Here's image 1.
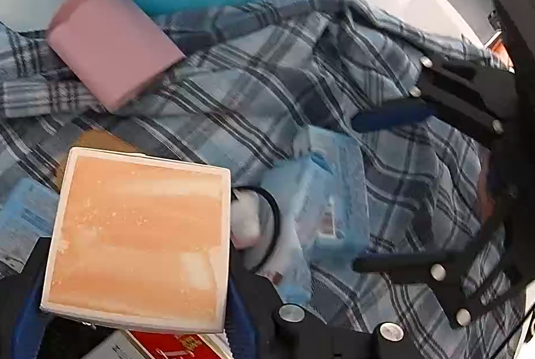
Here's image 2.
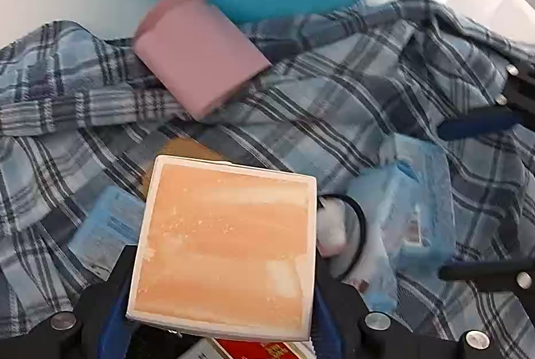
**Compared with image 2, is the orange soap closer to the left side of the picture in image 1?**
yes

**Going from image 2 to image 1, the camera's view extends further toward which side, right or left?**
right

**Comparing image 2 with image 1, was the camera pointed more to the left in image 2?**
yes

